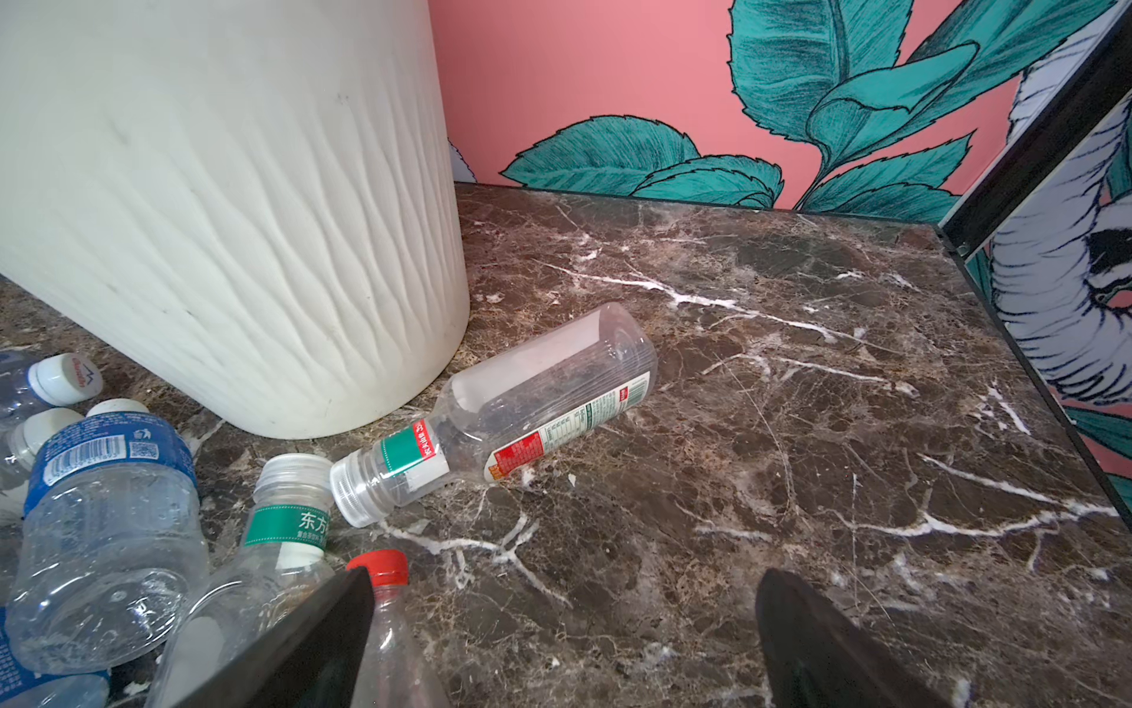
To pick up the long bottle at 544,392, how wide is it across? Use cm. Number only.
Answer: 6.5
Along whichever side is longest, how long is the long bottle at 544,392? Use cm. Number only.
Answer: 20.0
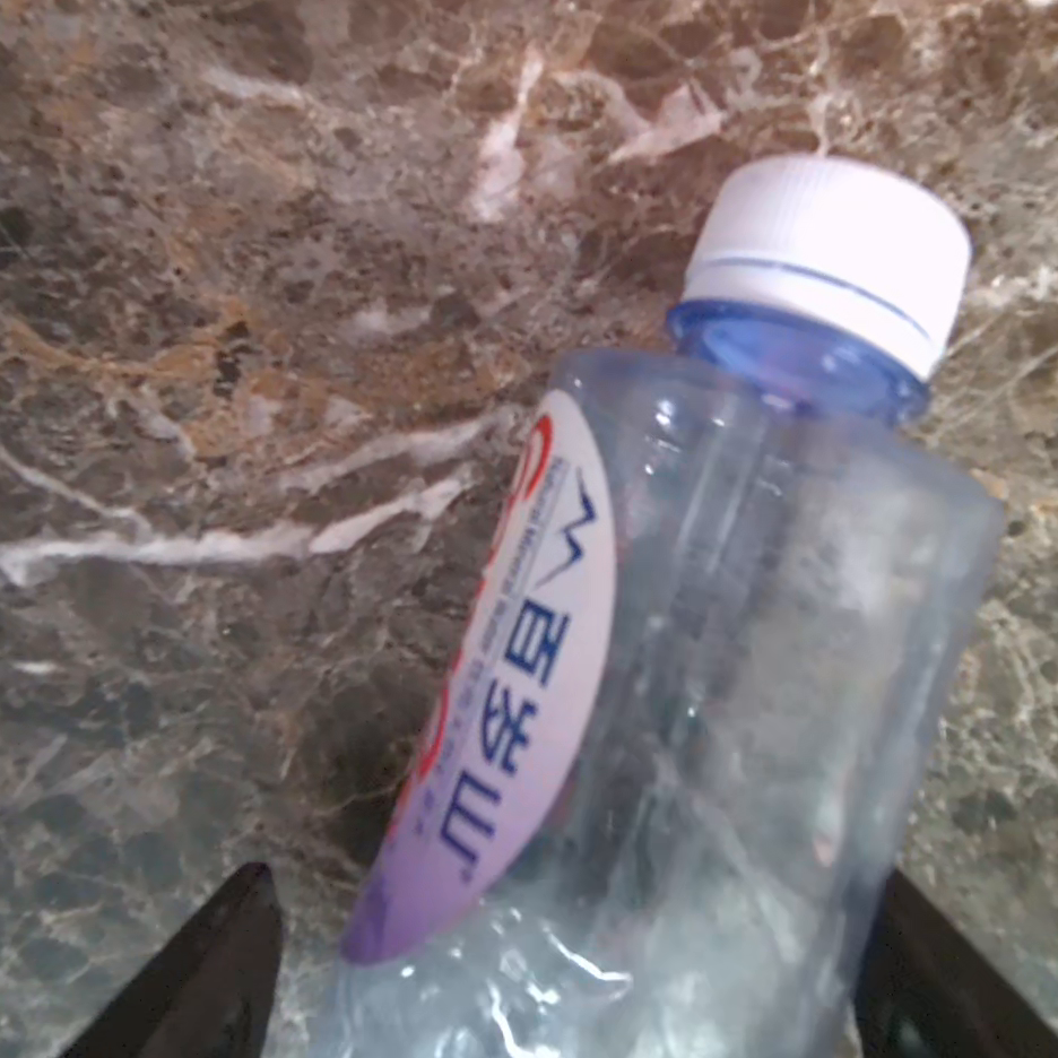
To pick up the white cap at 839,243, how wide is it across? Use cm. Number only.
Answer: 1.8
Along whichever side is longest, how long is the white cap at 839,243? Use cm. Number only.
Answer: 3.0
